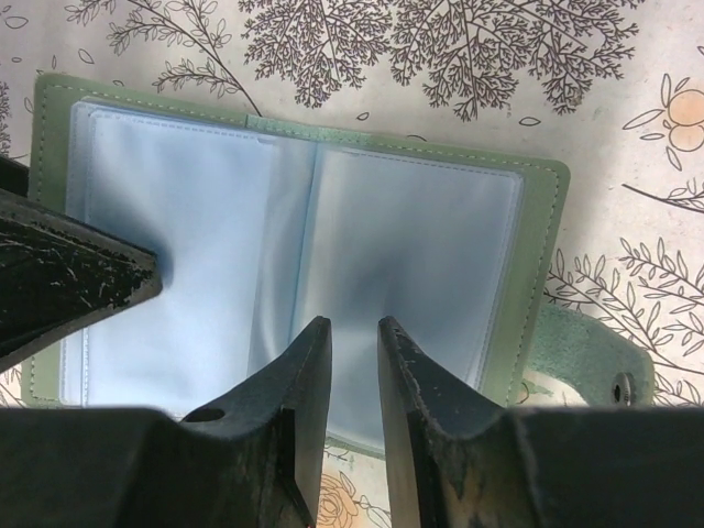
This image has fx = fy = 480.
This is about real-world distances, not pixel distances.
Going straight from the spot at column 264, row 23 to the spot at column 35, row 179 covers 90mm.
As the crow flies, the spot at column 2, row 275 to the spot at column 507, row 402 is 140mm.
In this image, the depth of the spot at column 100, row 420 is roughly 34mm.
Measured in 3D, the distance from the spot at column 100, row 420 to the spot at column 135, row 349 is 140mm.
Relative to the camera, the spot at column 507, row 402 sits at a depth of 144mm.
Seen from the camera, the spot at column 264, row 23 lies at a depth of 158mm.
